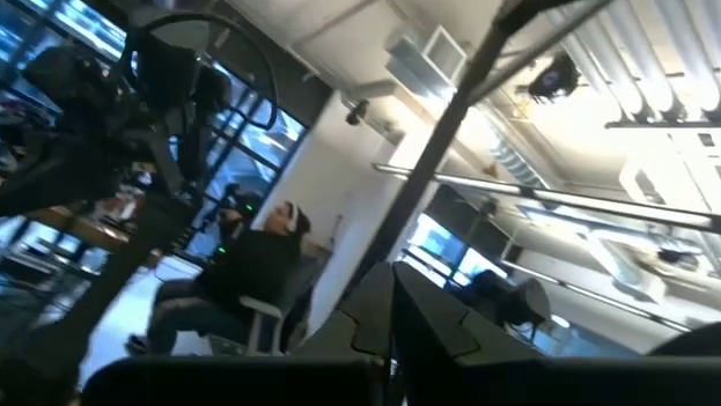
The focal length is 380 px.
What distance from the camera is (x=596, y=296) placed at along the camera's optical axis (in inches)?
174.00

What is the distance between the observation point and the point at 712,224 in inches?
72.62

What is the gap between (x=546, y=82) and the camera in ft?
7.76

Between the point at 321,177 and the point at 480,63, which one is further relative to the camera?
the point at 321,177

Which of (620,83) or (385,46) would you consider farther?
(385,46)

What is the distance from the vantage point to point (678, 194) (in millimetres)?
2184

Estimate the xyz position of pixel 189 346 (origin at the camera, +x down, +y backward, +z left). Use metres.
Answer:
(0.759, -1.965, 0.906)

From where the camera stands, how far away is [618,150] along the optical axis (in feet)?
9.56

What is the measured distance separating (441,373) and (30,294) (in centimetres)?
266.7

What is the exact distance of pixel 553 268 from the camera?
4.94 m

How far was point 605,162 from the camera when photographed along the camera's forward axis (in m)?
3.14

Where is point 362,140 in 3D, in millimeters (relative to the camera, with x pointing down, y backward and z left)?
(-777, -4692, -27)

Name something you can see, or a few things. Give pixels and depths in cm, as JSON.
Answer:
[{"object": "person", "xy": [250, 273], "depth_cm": 203.6}]

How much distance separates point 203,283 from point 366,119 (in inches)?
125.94

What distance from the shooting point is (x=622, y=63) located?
1603mm

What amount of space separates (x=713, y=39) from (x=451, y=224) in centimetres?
390.7

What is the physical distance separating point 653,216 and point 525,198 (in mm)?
873

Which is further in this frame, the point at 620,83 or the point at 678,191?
the point at 678,191
